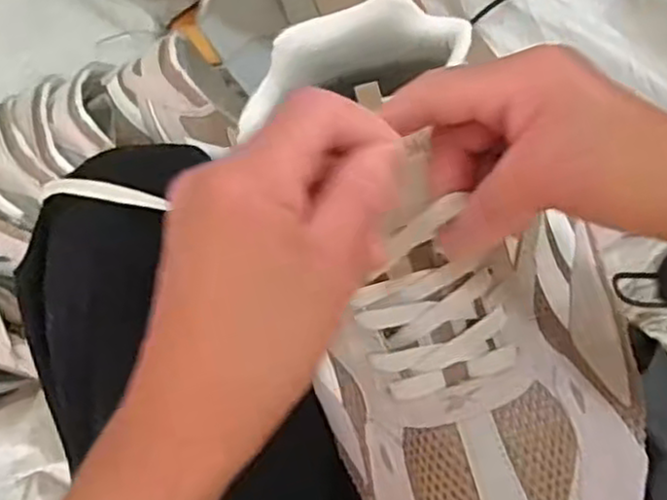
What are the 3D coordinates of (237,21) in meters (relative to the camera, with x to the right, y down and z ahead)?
(-0.090, -0.216, 0.654)

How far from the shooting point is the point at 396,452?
324 millimetres

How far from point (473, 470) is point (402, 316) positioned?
66 millimetres

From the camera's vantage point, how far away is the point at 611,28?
0.717 m

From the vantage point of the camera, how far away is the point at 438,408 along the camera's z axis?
1.006ft

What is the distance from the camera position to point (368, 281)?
1.004 ft

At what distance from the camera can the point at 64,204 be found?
33.2 centimetres

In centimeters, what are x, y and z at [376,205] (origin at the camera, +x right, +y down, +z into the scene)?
(1.3, -1.5, 22.5)

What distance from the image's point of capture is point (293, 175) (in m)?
0.210

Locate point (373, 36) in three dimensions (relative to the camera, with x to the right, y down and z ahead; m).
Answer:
(0.019, -0.103, 0.334)

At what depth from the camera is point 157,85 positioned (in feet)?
1.815

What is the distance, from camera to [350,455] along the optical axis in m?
0.350

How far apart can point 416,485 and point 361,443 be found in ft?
0.107

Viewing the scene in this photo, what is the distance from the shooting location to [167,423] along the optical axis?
20.0 centimetres
